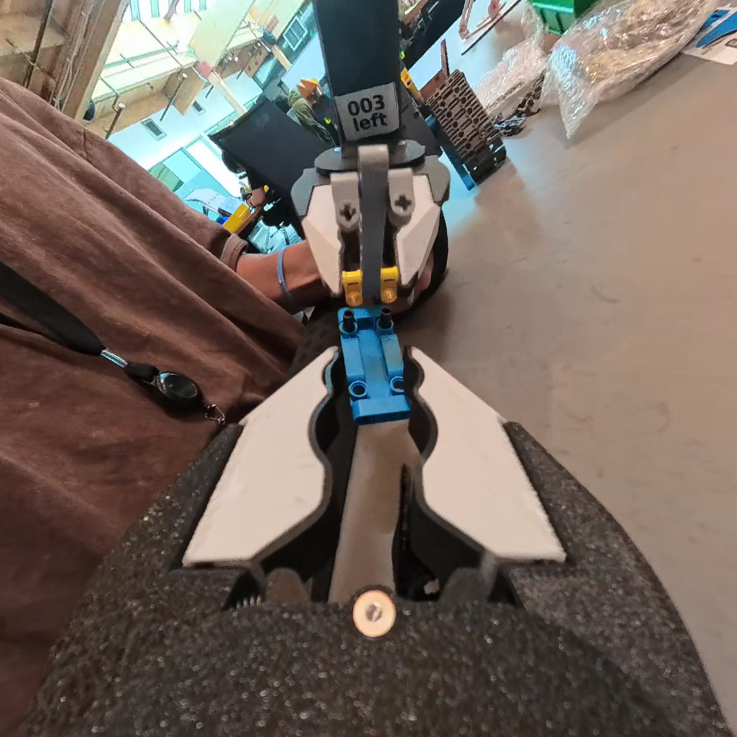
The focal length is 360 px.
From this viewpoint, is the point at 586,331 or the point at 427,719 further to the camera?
the point at 586,331

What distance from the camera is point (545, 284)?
219mm

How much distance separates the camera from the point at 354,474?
0.229m

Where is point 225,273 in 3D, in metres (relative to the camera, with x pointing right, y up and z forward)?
(-0.133, 0.088, 0.340)

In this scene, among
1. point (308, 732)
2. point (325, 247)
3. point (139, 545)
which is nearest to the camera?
point (308, 732)

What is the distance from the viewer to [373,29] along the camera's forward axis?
0.201 metres

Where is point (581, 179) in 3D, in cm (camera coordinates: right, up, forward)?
(15.4, 13.6, 26.0)

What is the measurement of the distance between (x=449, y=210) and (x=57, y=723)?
0.422 metres

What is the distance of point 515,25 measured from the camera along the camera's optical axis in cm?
69.0

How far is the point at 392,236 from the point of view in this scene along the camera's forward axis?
181 millimetres

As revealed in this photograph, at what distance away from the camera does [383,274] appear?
15.2cm

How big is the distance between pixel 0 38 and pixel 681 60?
569.7 cm

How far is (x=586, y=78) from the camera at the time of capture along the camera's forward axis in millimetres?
279

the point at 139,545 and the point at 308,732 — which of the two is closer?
the point at 308,732

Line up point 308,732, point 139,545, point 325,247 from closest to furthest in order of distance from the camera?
point 308,732 → point 139,545 → point 325,247

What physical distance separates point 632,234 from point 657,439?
12.8 centimetres

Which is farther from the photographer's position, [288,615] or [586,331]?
[586,331]

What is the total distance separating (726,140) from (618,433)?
7.20 inches

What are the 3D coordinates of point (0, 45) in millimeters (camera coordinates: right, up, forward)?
(-3413, 2987, 3548)

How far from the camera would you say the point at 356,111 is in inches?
9.44

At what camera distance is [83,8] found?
152.72 inches

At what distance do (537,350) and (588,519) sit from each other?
0.140 meters

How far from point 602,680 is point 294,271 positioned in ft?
1.208
